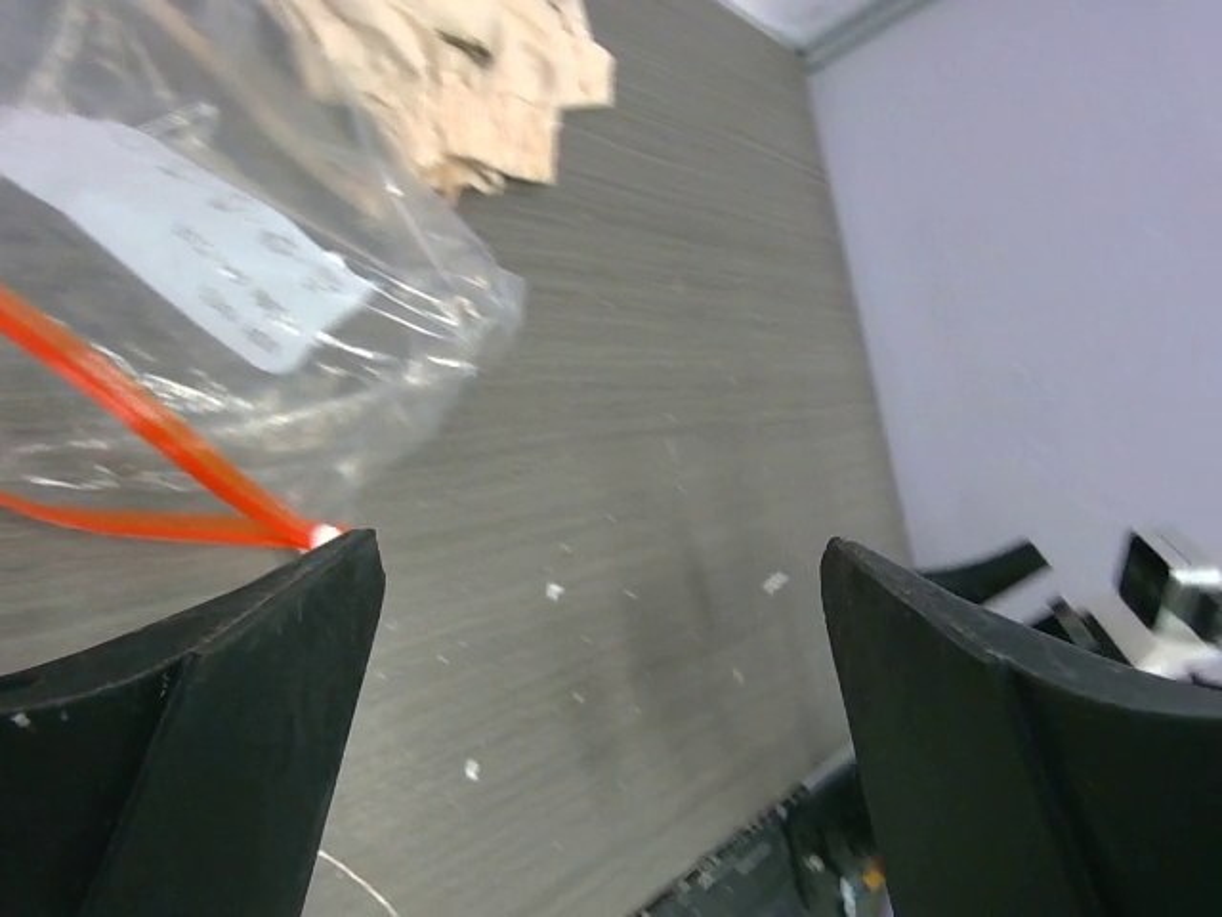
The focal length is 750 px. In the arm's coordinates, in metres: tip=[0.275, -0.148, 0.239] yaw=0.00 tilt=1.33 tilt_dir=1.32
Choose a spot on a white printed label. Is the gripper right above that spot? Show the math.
White printed label: pixel (235, 266)
Spot straight below the gripper: (213, 635)
Gap right in the image ≈ -0.044 m (measured in the arm's xy plane; from this camera angle, the point appears right of the landing spot)
Gap up in the image ≈ 0.105 m
Image right, in the arm's axes = (cos(yaw), sin(yaw)) = (cos(0.00), sin(0.00)) = (1.000, 0.000)
Image up, in the arm's axes = (-sin(yaw), cos(yaw)) = (0.000, 1.000)
Move = gap right × image right + gap up × image up = -0.044 × (1.000, 0.000) + 0.105 × (0.000, 1.000) = (-0.044, 0.105) m
Goal = tip + move = (0.275, -0.148) + (-0.044, 0.105) = (0.231, -0.043) m
Distance to move = √((-0.044)² + 0.105²) = 0.114 m
Lined up (within 0.02 m)? 0.114 ≥ 0.02, so no
